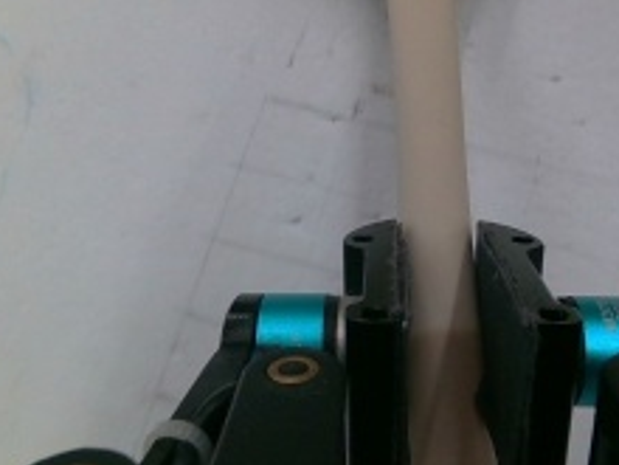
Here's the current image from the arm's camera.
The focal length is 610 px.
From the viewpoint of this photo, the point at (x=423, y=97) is 11 centimeters away.
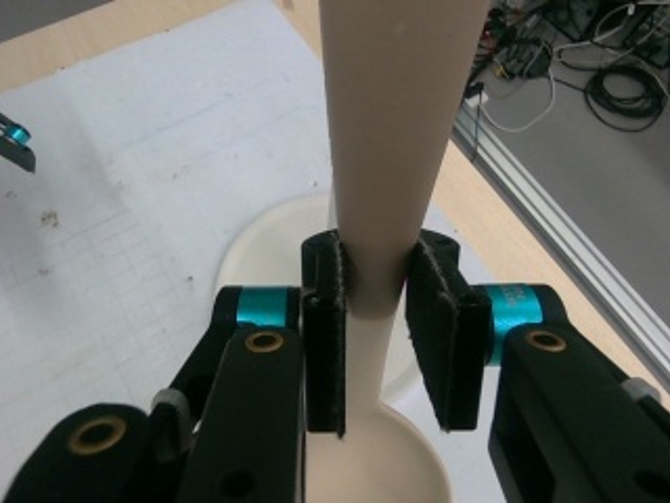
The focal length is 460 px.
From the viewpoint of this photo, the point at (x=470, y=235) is 46 centimeters away.
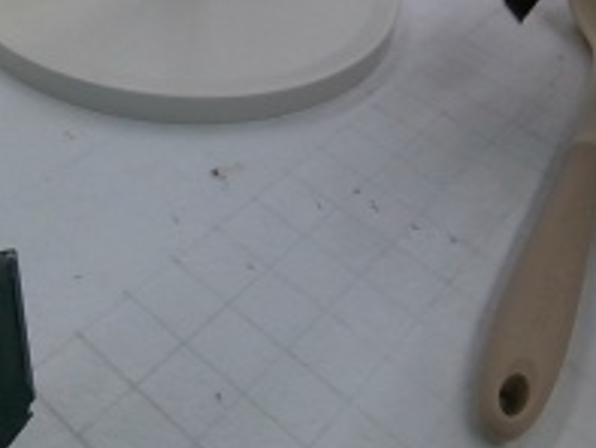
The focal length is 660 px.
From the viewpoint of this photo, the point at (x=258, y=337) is 20 centimeters away.
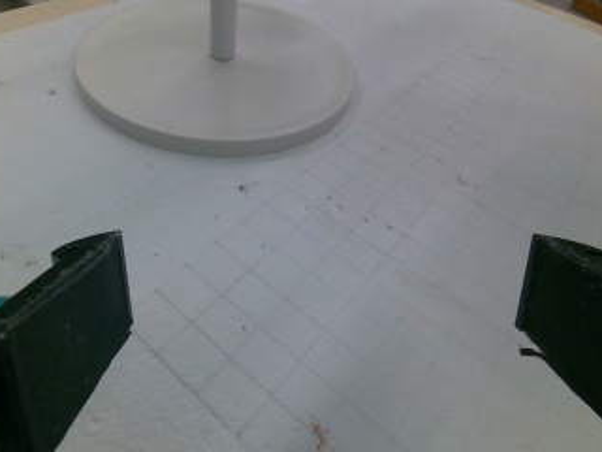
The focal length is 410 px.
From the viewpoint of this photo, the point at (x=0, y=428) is 6 centimeters away.
